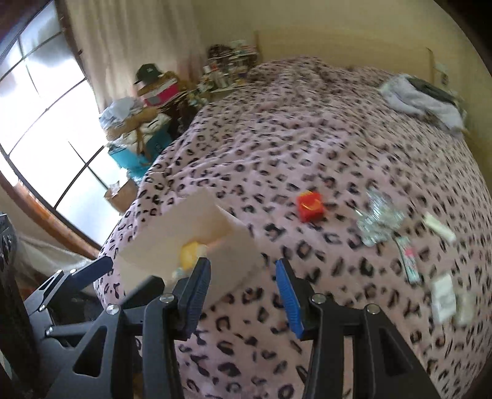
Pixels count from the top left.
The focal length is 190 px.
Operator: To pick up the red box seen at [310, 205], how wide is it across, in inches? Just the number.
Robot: 2.1
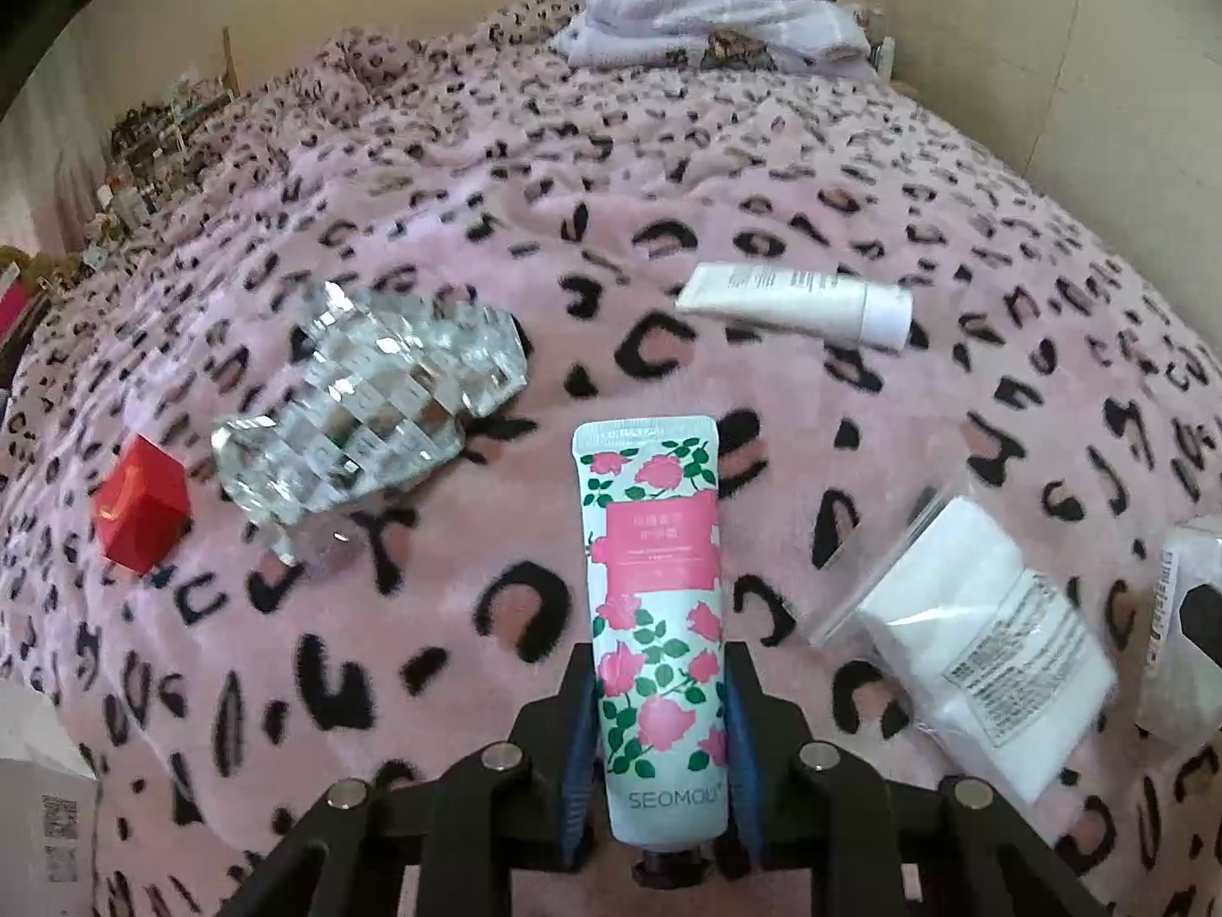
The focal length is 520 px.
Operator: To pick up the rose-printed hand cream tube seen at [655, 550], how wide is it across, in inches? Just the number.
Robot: 1.1
